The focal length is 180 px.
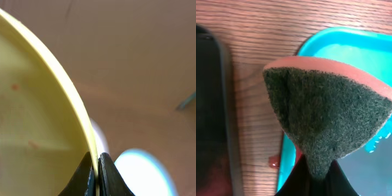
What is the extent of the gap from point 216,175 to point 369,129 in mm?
223

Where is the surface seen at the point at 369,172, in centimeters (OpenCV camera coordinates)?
(10.2, 10.1, 22.6)

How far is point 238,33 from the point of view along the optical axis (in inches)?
7.93

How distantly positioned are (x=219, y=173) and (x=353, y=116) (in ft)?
0.72

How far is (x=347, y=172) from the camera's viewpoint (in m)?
0.23

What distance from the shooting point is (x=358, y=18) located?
0.630 feet

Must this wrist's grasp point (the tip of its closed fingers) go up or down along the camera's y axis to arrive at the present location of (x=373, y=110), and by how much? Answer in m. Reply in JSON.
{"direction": "up", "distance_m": 0.029}

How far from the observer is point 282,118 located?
80mm

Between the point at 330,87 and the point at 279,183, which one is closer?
the point at 330,87

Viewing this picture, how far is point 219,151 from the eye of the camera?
0.23m

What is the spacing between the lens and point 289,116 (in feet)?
0.26

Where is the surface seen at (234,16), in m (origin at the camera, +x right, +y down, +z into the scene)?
(-0.062, -0.087, 0.198)

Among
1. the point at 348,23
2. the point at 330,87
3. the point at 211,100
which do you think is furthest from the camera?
the point at 211,100

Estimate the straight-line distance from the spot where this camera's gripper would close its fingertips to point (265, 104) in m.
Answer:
0.13

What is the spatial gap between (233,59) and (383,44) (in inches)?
6.69

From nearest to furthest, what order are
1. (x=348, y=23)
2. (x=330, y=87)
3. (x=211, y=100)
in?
(x=330, y=87) → (x=348, y=23) → (x=211, y=100)

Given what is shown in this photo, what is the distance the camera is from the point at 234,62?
0.21 meters

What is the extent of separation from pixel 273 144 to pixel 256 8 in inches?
6.14

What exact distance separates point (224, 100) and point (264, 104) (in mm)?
53

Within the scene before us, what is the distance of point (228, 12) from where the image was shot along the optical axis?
198 mm

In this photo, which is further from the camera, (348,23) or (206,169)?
(206,169)

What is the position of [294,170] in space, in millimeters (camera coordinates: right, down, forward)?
(0, 29, 71)

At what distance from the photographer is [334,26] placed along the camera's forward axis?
0.20 metres

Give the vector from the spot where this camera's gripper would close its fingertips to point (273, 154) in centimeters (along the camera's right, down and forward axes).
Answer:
(-3.7, 3.7, 13.3)

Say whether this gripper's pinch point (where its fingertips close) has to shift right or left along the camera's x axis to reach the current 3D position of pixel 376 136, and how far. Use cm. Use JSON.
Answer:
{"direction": "right", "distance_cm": 9.4}

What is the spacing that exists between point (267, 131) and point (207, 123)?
70 millimetres
